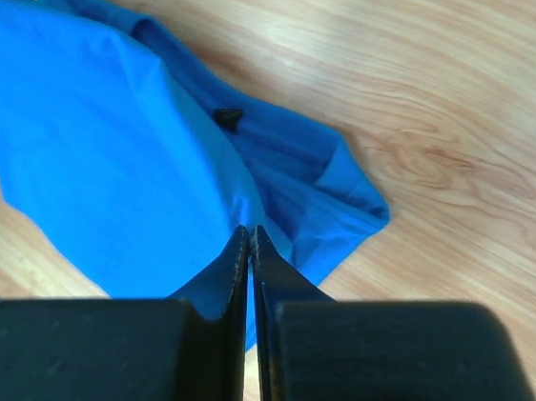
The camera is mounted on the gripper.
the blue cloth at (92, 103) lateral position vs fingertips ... 0.101 m to the left
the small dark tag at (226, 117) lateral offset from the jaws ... 0.015 m to the left
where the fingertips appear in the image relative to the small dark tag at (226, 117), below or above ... below
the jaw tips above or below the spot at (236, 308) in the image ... above
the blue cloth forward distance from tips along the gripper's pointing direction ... 0.112 m
